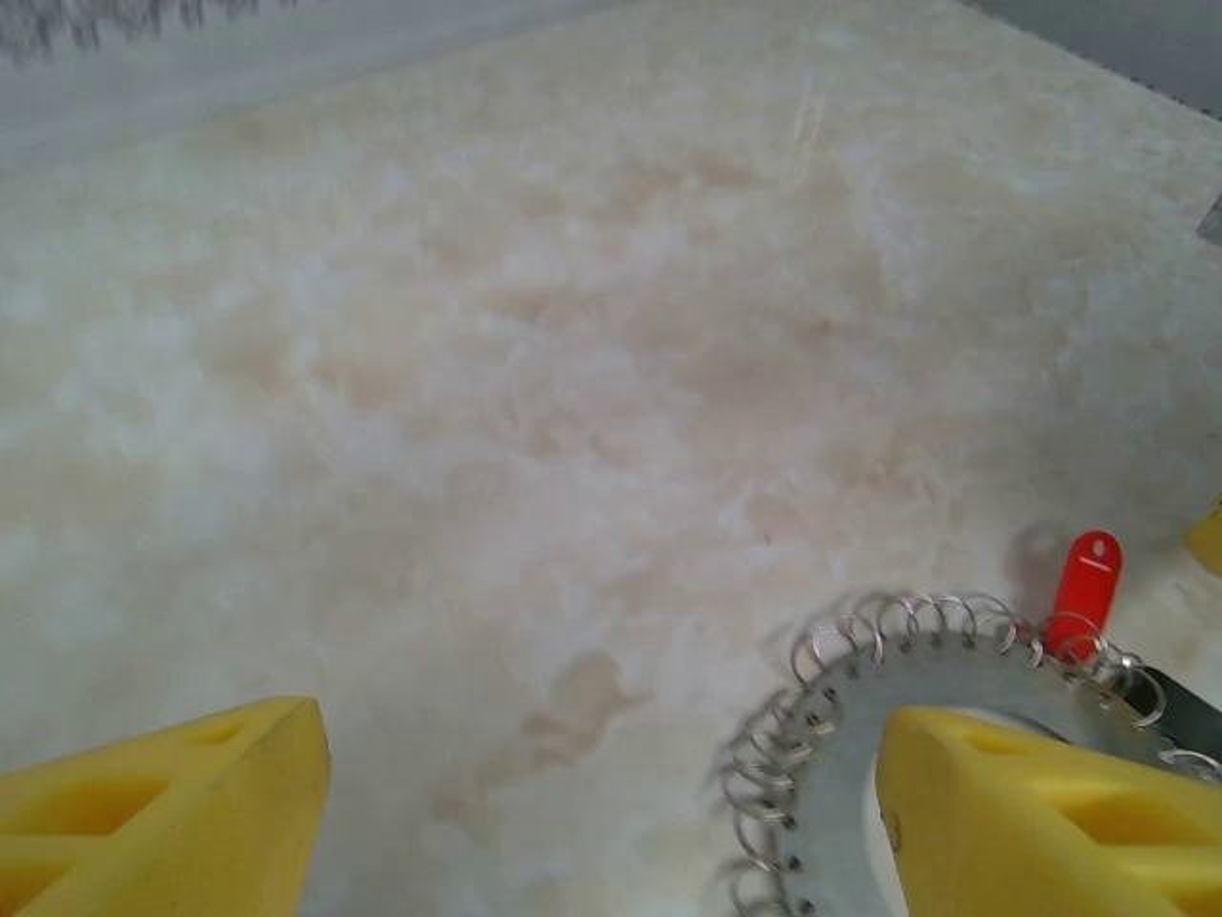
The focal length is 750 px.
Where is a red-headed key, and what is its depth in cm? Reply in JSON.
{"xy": [1093, 564], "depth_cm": 26.3}
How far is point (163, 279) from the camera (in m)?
0.366
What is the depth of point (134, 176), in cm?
41.6
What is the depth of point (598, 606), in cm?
27.3
